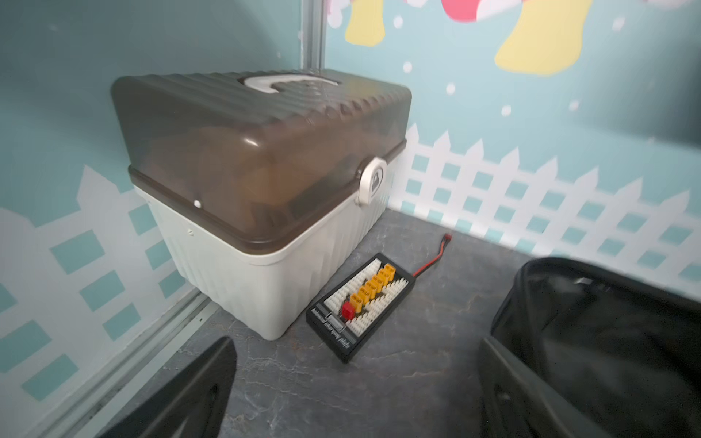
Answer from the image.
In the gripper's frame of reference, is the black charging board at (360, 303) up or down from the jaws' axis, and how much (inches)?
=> The up/down offset of the black charging board at (360, 303) from the tool axis, in gripper coordinates, is 5 inches down.
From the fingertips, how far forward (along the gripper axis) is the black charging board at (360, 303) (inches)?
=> The black charging board at (360, 303) is 6 inches ahead.
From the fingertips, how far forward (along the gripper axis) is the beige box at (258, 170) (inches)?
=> The beige box at (258, 170) is 4 inches ahead.
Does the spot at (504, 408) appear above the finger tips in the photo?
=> No.
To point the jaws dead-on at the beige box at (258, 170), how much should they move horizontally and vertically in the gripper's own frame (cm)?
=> To line the gripper up with the beige box at (258, 170) in its own frame, it should move 6 centimeters left and 4 centimeters up.
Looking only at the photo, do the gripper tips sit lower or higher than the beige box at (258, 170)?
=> The gripper tips are lower in the photo.
